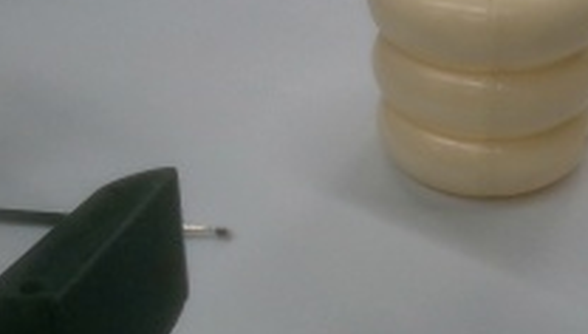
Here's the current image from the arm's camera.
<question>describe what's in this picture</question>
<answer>A cream ribbed object stands on a plain pale grey surface, with a dark gripper finger at the lower left in front of a thin dark stick with a metallic end.</answer>
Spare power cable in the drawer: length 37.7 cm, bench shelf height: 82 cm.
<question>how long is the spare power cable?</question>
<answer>The spare power cable is 37.7 cm long.</answer>
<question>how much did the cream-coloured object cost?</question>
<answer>Can't tell from a photo.</answer>
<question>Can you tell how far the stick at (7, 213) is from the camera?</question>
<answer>31.5 centimeters</answer>
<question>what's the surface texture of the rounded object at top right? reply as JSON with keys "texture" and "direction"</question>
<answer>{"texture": "ribbed", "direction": "horizontal"}</answer>
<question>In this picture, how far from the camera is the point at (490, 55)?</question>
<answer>22.3 centimeters</answer>
